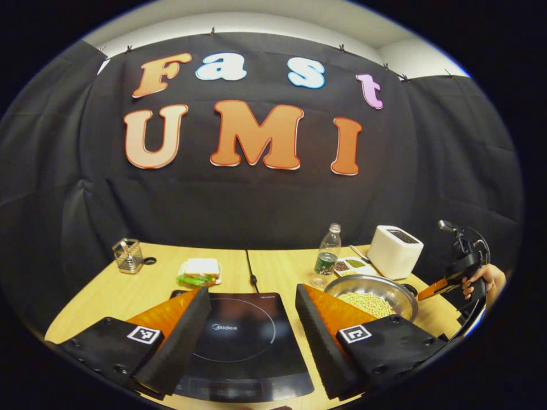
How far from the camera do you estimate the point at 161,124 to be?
0.548 meters

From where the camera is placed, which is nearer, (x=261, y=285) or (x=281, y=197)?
(x=261, y=285)

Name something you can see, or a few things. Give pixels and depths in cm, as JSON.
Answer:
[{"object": "cooktop", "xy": [240, 336], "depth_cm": 26.6}, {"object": "pot", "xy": [371, 283], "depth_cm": 44.7}, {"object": "metal holder", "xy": [128, 255], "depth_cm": 41.4}, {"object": "plate", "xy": [219, 280], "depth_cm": 51.5}]

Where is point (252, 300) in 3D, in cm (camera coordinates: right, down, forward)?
(-4.5, 27.2, 39.3)

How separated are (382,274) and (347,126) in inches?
27.83

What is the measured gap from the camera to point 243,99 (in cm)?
57.6

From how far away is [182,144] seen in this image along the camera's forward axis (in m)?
0.592

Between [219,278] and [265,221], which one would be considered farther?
[265,221]

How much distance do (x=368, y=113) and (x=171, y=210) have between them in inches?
40.71

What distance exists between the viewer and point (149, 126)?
0.538 metres

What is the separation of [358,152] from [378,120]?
252mm

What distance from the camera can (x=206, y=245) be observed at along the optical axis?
745 millimetres

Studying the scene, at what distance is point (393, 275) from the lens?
0.521m

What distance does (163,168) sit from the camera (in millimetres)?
607

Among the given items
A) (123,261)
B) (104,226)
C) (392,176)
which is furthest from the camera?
(392,176)

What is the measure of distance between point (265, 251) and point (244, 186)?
336 millimetres

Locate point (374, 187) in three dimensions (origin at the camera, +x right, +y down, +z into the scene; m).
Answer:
(0.500, -0.098, 0.783)

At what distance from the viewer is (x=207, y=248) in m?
0.748
